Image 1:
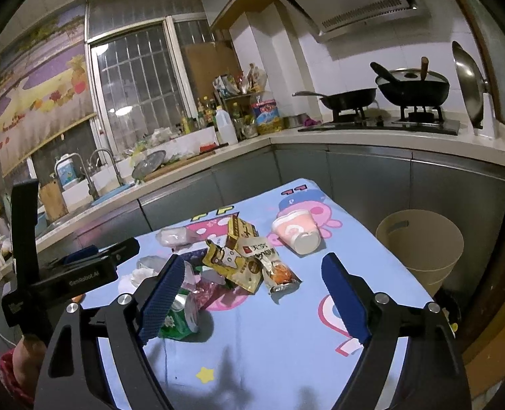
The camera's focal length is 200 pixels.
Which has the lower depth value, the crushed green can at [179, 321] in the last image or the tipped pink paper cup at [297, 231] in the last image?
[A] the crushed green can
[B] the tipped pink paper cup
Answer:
A
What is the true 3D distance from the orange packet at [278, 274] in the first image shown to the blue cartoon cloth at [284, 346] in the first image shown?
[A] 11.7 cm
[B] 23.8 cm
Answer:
A
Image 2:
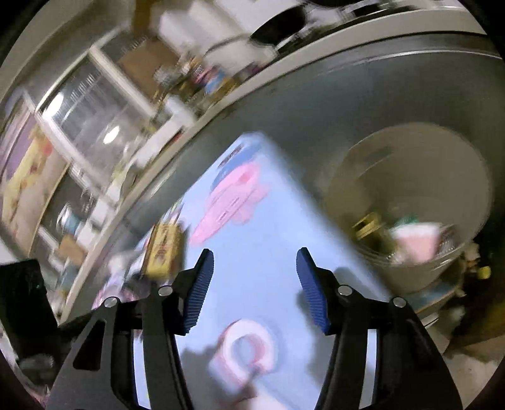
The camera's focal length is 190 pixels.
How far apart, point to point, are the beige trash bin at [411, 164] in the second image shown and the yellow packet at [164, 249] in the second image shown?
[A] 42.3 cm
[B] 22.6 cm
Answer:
A
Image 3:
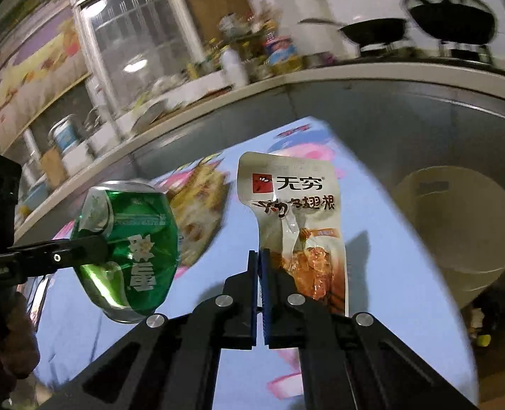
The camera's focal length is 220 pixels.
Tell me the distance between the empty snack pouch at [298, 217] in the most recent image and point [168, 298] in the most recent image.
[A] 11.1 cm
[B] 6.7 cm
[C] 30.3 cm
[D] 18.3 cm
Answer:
D
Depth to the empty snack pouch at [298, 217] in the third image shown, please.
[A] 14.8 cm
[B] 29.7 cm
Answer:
A
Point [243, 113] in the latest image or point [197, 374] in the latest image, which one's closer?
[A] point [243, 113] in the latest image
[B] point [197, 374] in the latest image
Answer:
B
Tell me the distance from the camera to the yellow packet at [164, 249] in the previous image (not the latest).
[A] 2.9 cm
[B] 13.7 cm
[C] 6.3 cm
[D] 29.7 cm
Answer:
D
